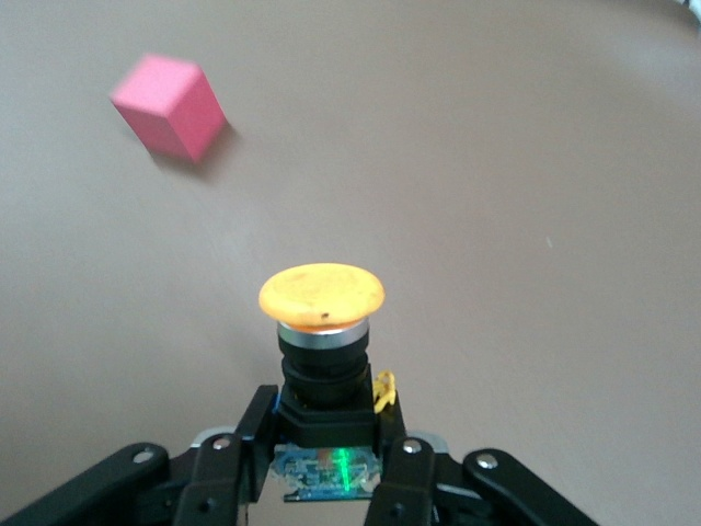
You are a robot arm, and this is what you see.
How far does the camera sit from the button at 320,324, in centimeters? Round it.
12 centimeters.
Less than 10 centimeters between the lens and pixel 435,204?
No.
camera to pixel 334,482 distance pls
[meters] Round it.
0.14 meters.
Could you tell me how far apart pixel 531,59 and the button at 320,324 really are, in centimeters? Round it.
41 centimeters.
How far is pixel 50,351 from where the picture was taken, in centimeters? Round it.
33 centimeters.
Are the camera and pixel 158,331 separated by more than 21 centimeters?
Yes.
